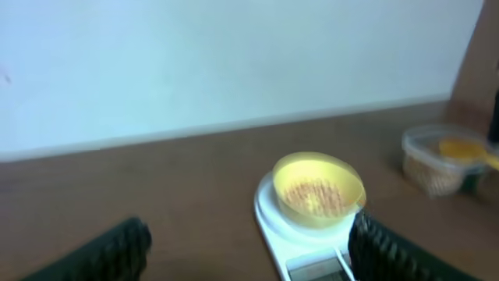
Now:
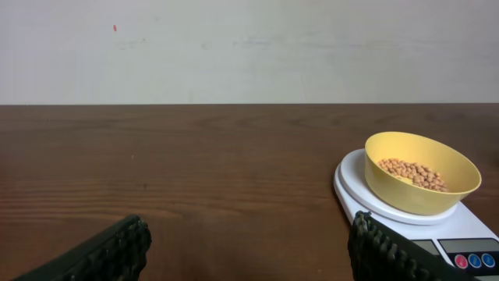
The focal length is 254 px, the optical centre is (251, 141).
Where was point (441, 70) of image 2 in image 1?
[342, 85]
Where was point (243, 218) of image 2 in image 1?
[170, 269]
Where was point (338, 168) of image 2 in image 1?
[256, 198]
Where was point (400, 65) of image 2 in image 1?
[308, 84]
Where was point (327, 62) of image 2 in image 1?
[243, 89]
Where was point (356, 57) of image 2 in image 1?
[269, 82]
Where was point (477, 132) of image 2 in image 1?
[375, 136]
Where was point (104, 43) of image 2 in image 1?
out of view
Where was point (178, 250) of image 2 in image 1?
out of view
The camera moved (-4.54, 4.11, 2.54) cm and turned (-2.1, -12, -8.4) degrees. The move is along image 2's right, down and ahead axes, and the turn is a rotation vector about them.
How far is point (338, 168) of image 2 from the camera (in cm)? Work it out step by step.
Same point in image 1: (256, 198)
Lens distortion: small
Corrected for the turn = (256, 198) rotated by (2.1, 12, 8.4) degrees = (302, 194)
Disparity in x = 302 − 338 = -36 px
Pixels from centre = 302 − 251 = 51 px
Depth = (focal length × move right − pixels from centre × move ahead) ÷ disparity = (254 × (-4.54) − 51 × 2.54) ÷ (-36) = (-1153.16 − 129.54) ÷ (-36) = -1282.7 ÷ (-36) = 35.6 cm
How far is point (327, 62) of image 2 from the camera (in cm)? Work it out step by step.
Same point in image 1: (243, 89)
Lens distortion: small
Corrected for the turn = (243, 89) rotated by (2.1, 12, 8.4) degrees = (305, 81)
Disparity in x = 305 − 327 = -22 px
Pixels from centre = 305 − 251 = 54 px
Depth = (focal length × move right − pixels from centre × move ahead) ÷ disparity = (254 × (-4.54) − 54 × 2.54) ÷ (-22) = (-1153.16 − 137.16) ÷ (-22) = -1290.32 ÷ (-22) = 58.7 cm
